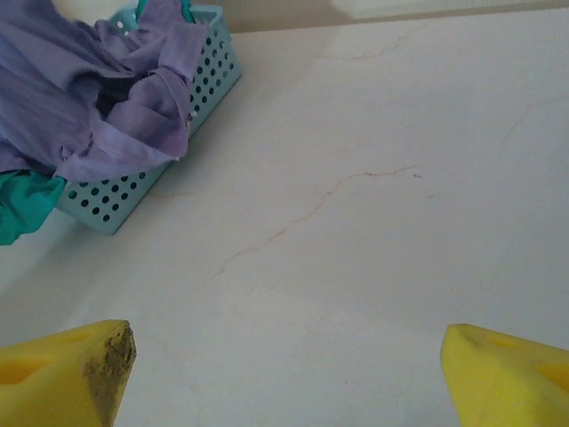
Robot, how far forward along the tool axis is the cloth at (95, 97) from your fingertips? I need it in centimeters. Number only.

27.6

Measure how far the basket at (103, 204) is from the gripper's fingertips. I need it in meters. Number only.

0.324

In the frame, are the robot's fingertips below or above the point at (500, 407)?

above

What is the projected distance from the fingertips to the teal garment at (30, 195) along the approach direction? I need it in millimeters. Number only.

207

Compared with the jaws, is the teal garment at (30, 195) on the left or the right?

left

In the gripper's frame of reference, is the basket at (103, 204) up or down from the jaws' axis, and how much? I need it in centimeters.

down 7.9

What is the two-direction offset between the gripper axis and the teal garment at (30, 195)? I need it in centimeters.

left 22.4, down 5.0

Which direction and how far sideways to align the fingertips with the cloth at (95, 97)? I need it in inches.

left 7.2

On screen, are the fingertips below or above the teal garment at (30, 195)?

below

